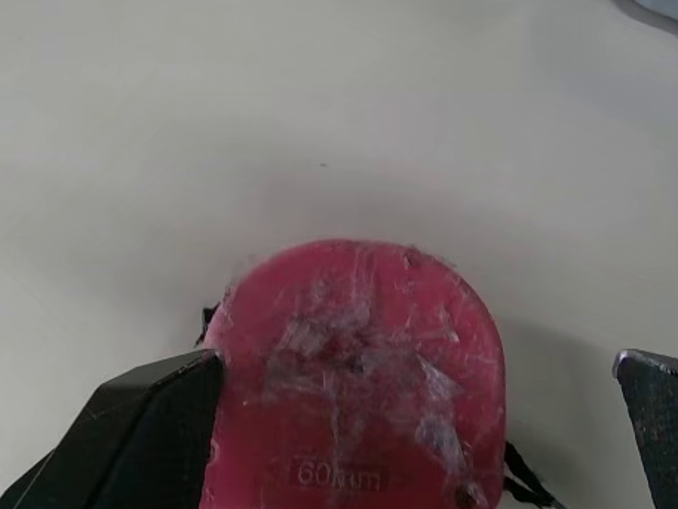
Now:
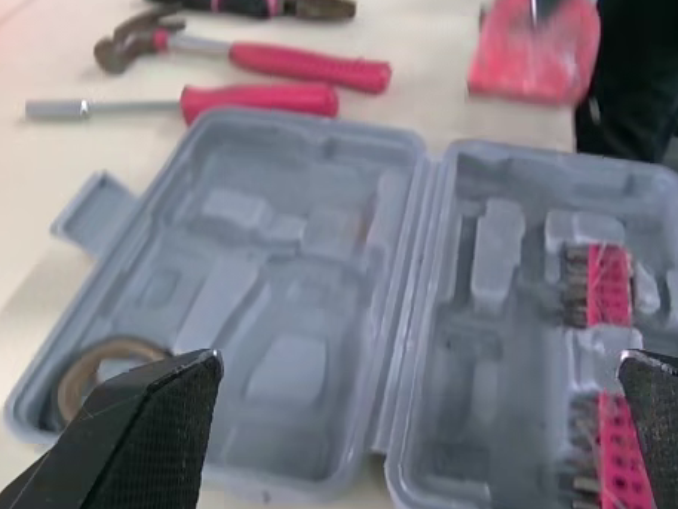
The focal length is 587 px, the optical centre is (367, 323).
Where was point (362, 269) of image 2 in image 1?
out of view
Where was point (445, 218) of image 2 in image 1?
out of view
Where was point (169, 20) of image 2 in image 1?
out of view
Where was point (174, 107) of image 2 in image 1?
out of view
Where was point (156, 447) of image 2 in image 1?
on the gripper
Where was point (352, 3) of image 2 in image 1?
out of view
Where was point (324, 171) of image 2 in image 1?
out of view
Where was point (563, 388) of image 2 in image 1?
out of view
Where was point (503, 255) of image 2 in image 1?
out of view
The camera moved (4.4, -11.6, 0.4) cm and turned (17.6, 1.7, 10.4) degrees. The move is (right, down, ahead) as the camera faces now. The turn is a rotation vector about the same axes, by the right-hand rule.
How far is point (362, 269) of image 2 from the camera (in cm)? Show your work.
Match in image 1: out of view, so can't triangulate
Depth by eye: about 25.5 cm
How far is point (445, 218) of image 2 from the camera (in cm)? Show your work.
Match in image 1: out of view, so can't triangulate
Depth by eye: about 26.4 cm
